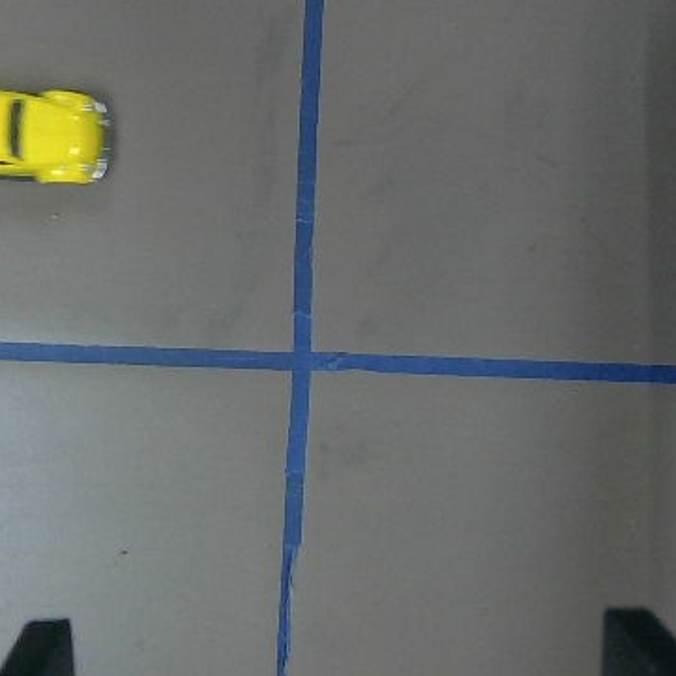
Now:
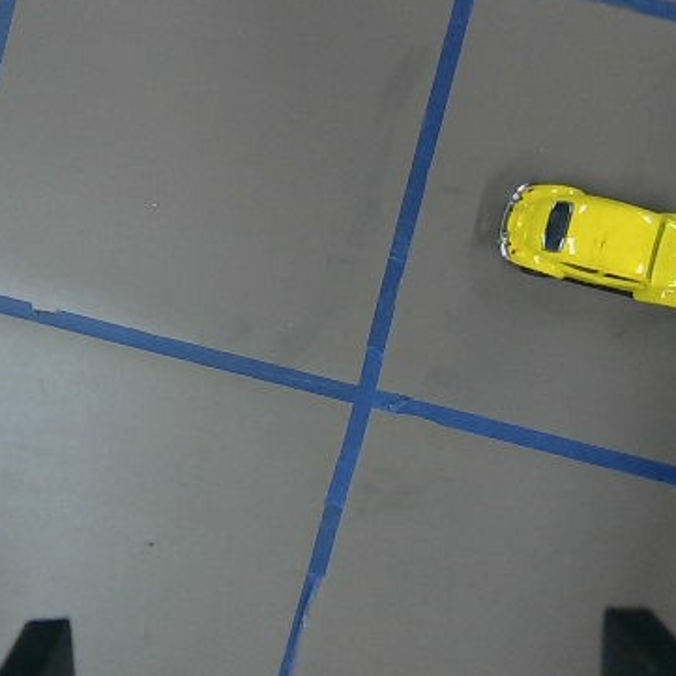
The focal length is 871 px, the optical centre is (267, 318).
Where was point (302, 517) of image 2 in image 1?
[267, 492]
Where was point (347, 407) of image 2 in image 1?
[287, 375]
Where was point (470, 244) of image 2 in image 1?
[372, 191]
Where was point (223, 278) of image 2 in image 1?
[139, 274]
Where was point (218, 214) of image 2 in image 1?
[120, 213]
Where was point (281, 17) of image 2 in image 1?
[141, 5]
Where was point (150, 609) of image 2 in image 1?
[137, 616]
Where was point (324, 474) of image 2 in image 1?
[280, 445]
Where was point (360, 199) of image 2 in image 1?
[257, 169]
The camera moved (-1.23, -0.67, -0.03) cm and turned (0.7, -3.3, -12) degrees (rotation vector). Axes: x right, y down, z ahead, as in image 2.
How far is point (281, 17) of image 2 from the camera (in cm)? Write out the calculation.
Match in image 1: (141, 5)
Lens distortion: small
Corrected for the turn = (141, 5) rotated by (-0.7, 3.3, 12) degrees = (258, 4)
Shift in x = 258 - 281 = -23 px
Pixels from centre = 258 - 267 = -9 px
Depth = (focal length * move right - pixels from centre * move ahead) / shift = (871 * (-1.23) - (-9) * (-0.03)) / (-23) = (-1071.33 - 0.27) / (-23) = -1071.6 / (-23) = 46.6 cm
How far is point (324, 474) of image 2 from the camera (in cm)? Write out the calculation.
Match in image 1: (280, 445)
Lens distortion: small
Corrected for the turn = (280, 445) rotated by (-0.7, 3.3, 12) degrees = (302, 461)
Shift in x = 302 - 324 = -22 px
Pixels from centre = 302 - 267 = 35 px
Depth = (focal length * move right - pixels from centre * move ahead) / shift = (871 * (-1.23) - 35 * (-0.03)) / (-22) = (-1071.33 - (-1.05)) / (-22) = -1070.28 / (-22) = 48.6 cm
